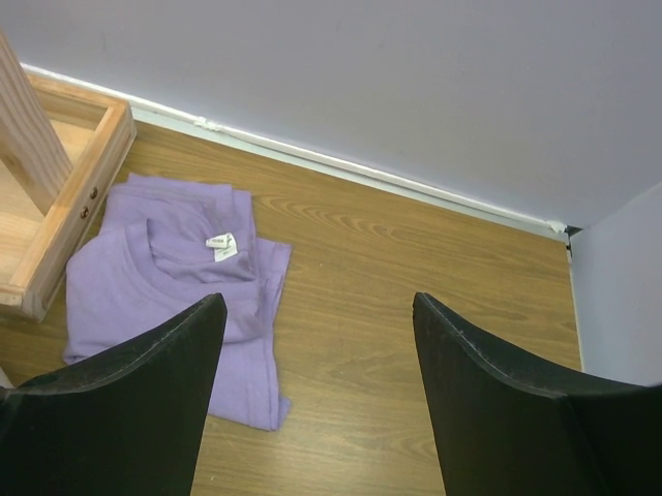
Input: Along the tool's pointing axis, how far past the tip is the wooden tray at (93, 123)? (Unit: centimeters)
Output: 31.7 centimeters.
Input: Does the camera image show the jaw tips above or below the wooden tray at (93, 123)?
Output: Below.
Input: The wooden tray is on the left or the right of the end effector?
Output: Left.
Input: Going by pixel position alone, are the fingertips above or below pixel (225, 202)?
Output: Below.
